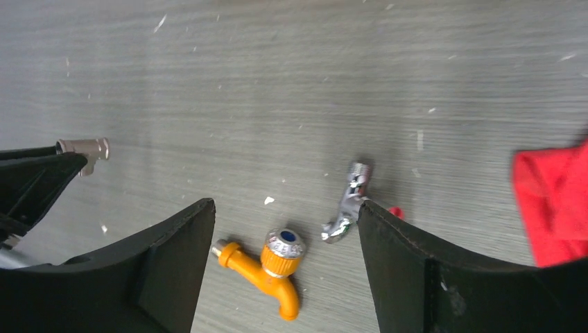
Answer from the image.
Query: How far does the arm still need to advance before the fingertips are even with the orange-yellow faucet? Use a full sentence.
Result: The forward distance from the fingertips along the gripper's axis to the orange-yellow faucet is 2.6 cm.
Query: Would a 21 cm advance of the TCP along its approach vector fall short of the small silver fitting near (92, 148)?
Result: nope
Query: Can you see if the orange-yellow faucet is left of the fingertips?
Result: yep
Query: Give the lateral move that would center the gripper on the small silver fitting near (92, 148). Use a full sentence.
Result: The sideways correction needed to align the end effector with the small silver fitting near (92, 148) is 20.9 cm to the left.
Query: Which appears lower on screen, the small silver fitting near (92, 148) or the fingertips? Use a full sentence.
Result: In the camera image, the fingertips appear lower than the small silver fitting near (92, 148).
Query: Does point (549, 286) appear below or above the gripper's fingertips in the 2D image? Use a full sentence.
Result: In the 2D image, point (549, 286) is below the gripper's fingertips.
